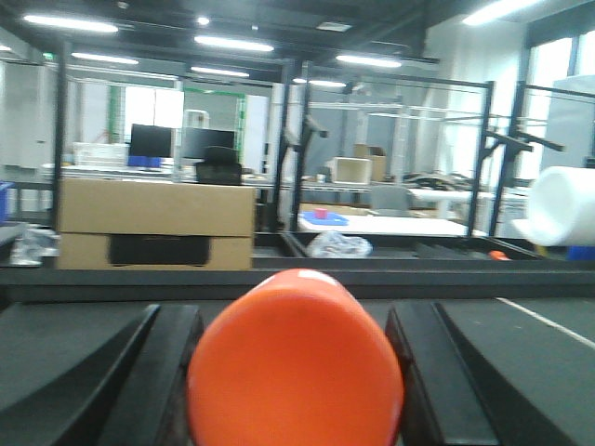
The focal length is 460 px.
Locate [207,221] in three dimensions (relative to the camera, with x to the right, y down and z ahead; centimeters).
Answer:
(-20.7, 5.0, 120.4)

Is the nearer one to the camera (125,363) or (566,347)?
(125,363)

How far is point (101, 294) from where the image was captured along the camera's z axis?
1.086m

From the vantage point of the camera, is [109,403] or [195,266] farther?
[195,266]

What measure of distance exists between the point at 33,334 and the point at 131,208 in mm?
358

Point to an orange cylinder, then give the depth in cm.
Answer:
(296, 363), 9.0 cm

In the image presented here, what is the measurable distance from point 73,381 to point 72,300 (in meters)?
1.113

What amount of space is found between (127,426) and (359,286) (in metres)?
1.161

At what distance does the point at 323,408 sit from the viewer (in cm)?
8.9

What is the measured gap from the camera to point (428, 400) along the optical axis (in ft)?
0.257

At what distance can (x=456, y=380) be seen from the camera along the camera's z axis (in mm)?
82

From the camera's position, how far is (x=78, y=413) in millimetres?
69

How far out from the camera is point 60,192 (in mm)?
1126

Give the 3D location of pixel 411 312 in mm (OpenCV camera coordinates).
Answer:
(27, 24, 101)

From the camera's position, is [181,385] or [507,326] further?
[507,326]

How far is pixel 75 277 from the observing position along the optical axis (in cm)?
107.3

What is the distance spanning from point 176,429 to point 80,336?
0.933 m

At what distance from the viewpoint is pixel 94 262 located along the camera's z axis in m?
1.145
